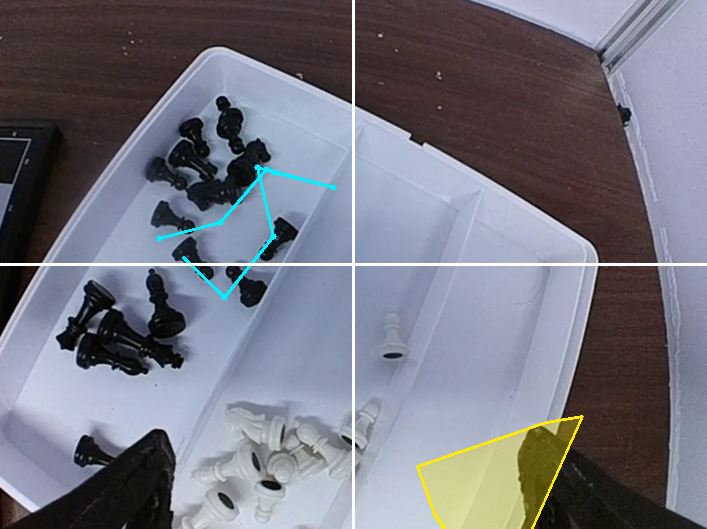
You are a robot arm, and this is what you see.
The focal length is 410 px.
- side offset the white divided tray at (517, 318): Right 10.9 centimetres.
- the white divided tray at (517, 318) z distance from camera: 24.1 centimetres.
